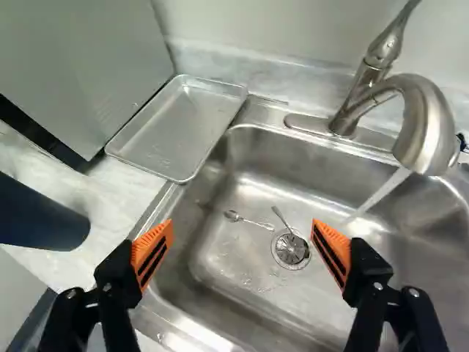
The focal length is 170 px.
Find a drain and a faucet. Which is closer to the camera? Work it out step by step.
Drain: pixel (290, 249), depth ≈ 50.3 cm
Faucet: pixel (426, 148), depth ≈ 16.4 cm
Compare the depths: 16.4 < 50.3
Closer to the camera: faucet
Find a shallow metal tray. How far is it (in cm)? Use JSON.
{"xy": [170, 138], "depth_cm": 42.9}
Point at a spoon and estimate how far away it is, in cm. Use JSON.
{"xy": [231, 215], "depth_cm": 54.4}
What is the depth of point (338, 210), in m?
0.524
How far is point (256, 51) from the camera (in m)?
0.434
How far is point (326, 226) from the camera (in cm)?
15.7
